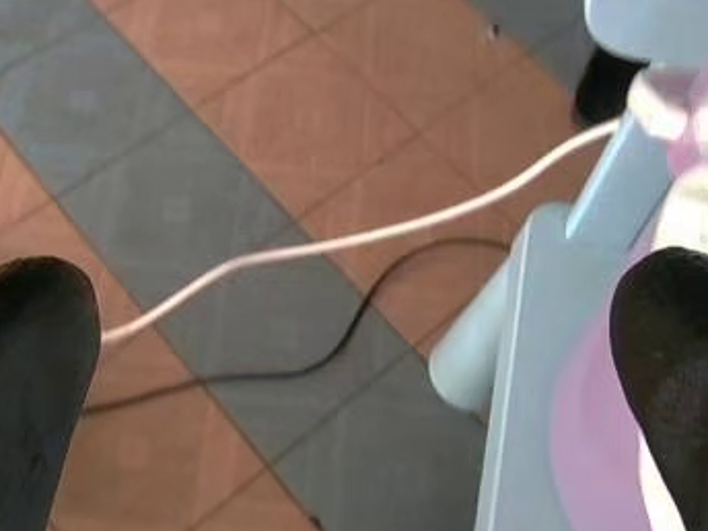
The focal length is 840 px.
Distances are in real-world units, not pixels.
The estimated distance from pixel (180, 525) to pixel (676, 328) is 780 mm.
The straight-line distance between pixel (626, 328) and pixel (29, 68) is 1006 mm.
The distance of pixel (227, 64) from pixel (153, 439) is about 457 mm.
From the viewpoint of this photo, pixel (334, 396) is 866 mm away.
